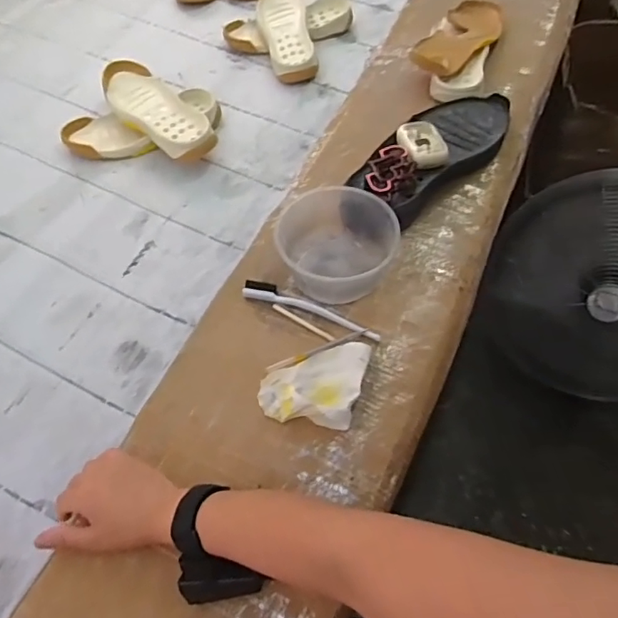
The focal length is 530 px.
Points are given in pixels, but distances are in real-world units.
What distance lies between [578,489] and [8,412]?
3.678 ft

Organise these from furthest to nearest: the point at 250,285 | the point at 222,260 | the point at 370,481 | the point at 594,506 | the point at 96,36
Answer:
1. the point at 594,506
2. the point at 96,36
3. the point at 222,260
4. the point at 250,285
5. the point at 370,481

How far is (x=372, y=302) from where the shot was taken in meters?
0.632

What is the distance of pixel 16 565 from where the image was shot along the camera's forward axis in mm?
513

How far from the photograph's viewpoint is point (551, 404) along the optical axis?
1.269 metres

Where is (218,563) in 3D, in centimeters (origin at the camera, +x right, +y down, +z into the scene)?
(-7.3, 20.5, 43.1)

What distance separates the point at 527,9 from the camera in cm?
97.0

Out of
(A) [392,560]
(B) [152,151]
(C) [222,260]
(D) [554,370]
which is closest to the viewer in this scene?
(A) [392,560]

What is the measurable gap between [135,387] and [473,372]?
92.8 centimetres

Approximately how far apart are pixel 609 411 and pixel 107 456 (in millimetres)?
1160

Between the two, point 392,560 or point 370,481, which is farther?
point 370,481

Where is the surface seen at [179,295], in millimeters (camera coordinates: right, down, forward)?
(-165, -17, 680)

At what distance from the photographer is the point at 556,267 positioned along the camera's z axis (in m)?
1.190

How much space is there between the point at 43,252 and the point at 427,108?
23.28 inches

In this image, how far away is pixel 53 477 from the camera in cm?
55.7

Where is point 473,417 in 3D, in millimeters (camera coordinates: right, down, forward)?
(394, 261, 1281)

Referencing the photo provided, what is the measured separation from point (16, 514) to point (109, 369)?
17.2 centimetres

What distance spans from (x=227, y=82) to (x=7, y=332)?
0.554 m

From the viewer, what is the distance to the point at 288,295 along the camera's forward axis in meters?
0.633

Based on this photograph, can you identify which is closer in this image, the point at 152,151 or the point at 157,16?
the point at 152,151

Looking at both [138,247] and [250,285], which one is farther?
[138,247]

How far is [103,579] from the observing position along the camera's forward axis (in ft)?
1.563

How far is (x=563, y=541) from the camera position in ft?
3.750
